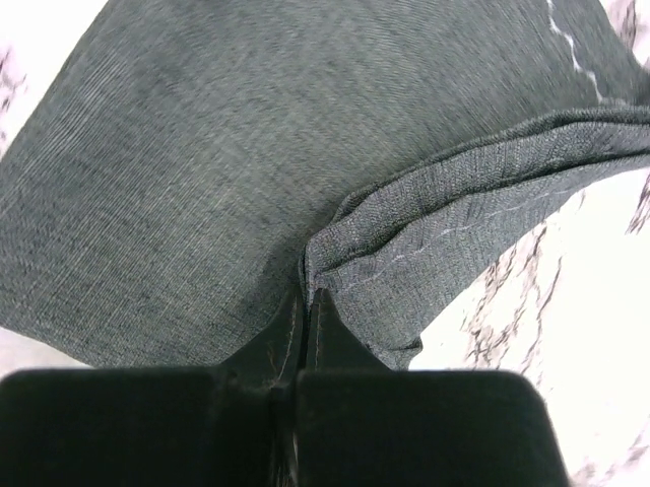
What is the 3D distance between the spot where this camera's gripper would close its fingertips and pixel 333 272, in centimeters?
1.8

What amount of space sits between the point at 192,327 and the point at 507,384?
14.3 centimetres

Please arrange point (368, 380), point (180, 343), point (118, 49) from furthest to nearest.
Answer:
point (180, 343) → point (118, 49) → point (368, 380)

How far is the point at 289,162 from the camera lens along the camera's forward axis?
6.15 inches

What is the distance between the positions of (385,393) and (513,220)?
0.610 ft

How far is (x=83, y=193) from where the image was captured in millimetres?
136

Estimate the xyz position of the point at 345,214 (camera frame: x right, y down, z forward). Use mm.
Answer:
(7, -13, 163)

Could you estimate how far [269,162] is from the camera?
0.15 m

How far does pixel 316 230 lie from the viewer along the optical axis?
0.17 metres

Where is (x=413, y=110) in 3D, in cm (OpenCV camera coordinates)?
(3.6, -5.6, 16.4)

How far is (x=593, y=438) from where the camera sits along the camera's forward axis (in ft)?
0.88

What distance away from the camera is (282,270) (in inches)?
6.54

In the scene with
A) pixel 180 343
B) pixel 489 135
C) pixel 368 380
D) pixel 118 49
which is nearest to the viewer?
pixel 368 380

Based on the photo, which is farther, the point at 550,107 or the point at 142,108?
the point at 550,107

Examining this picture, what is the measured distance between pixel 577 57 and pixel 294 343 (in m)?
0.19

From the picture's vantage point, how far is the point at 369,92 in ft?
0.51

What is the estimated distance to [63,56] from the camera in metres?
0.13

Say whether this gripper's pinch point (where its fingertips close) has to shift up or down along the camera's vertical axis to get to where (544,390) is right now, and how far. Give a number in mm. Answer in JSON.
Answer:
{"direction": "down", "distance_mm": 69}

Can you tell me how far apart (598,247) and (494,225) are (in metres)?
0.08

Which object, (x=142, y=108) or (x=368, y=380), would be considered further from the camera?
(x=142, y=108)

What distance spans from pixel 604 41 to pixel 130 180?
8.47 inches

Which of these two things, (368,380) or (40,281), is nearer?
(368,380)

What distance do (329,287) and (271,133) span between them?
6.5cm

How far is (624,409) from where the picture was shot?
0.885 feet

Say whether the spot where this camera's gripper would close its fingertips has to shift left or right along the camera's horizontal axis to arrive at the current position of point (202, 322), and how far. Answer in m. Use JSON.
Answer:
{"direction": "left", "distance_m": 0.044}

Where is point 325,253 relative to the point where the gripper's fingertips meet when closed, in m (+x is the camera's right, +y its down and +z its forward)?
(0.005, -0.017, 0.012)

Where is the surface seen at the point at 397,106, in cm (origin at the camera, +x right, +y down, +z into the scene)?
(2.8, -5.7, 16.2)
